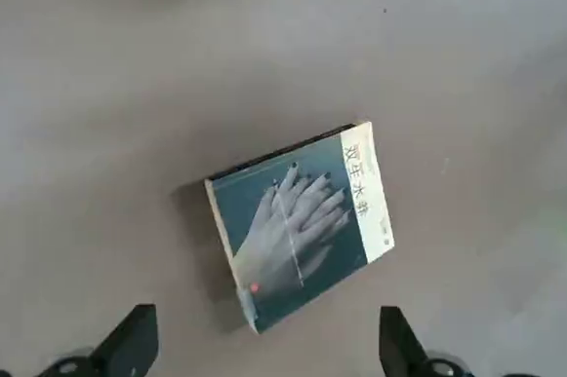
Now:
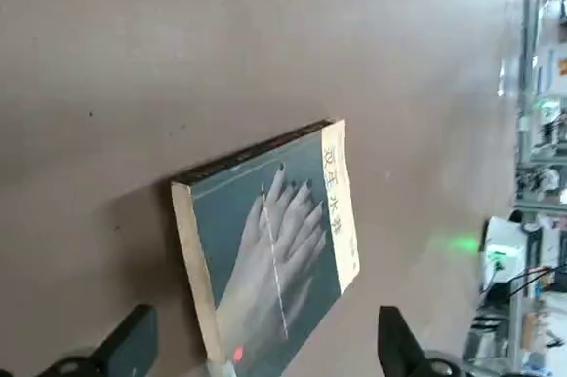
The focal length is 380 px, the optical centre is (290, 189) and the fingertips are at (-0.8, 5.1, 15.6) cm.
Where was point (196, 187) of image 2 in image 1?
[216, 182]
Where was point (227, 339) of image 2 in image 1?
[244, 277]
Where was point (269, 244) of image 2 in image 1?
[283, 219]
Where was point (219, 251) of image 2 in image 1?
[236, 222]
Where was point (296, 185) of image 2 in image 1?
[312, 177]
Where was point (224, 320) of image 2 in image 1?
[241, 265]
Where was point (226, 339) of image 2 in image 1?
[243, 276]
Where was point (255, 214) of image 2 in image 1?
[269, 198]
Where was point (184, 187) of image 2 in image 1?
[209, 182]
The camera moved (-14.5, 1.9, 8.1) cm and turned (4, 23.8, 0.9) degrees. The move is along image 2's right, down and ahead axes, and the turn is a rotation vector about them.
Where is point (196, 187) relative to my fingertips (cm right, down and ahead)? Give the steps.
Same point in image 1: (216, 182)
Lens distortion: small
Corrected for the turn = (216, 182) rotated by (-4, -23.8, -0.9) degrees = (25, 213)
Shift in x = 25 - 196 = -171 px
Pixels from centre = 25 - 290 = -265 px
Depth = (focal length × move right - pixels from centre × move ahead) / shift = (380 × (-14.5) - (-265) × 8.1) / (-171) = (-5510 - (-2146.5)) / (-171) = -3363.5 / (-171) = 19.7 cm
Right of the camera = (x - centre x) × depth / focal length = (196 - 290) × 19.7 / 380 = -4.9 cm
Down from the camera = (y - centre y) × depth / focal length = (187 - 189) × 19.7 / 380 = -0.1 cm
Offset = (right, down, depth) - fingertips = (-4.9, -0.1, 19.7) - (-0.8, 5.1, 15.6) = (-4.1, -5.2, 4.1) cm
Between the fingers? no
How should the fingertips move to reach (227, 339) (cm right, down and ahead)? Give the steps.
Same point in image 1: (244, 277)
Lens distortion: small
Corrected for the turn = (244, 277) rotated by (-4, -23.8, -0.9) degrees = (63, 324)
Shift in x = 63 - 227 = -164 px
Pixels from centre = 63 - 290 = -227 px
Depth = (focal length × move right - pixels from centre × move ahead) / shift = (380 × (-14.5) - (-227) × 8.1) / (-164) = (-5510 - (-1838.7)) / (-164) = -3671.3 / (-164) = 22.4 cm
Right of the camera = (x - centre x) × depth / focal length = (227 - 290) × 22.4 / 380 = -3.7 cm
Down from the camera = (y - centre y) × depth / focal length = (339 - 189) × 22.4 / 380 = 8.8 cm
Offset = (right, down, depth) - fingertips = (-3.7, 8.8, 22.4) - (-0.8, 5.1, 15.6) = (-2.9, 3.7, 6.8) cm
Between the fingers? no
